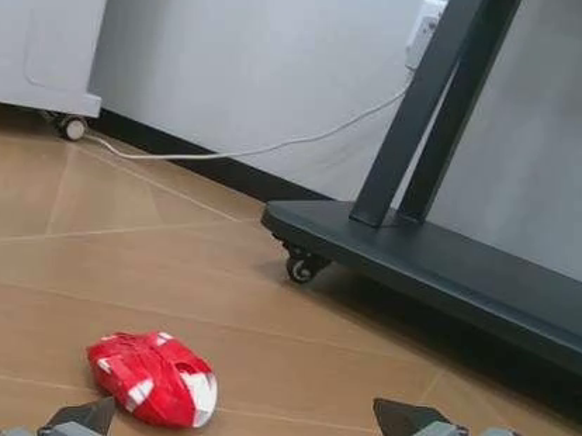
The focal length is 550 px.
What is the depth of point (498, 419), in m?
0.49
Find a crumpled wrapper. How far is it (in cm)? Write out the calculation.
Position in the image: (152, 379)
Opposite edges: (104, 338), (208, 419)
Span in pixels = √((208 - 104)² + (419 - 338)²) = 132 px
Actual span ≈ 8.4 cm
Depth = focal length × actual span / span in pixels = 550 × 8.4 / 132 = 35.0 cm
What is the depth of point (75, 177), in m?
0.86
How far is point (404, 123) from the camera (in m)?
0.69
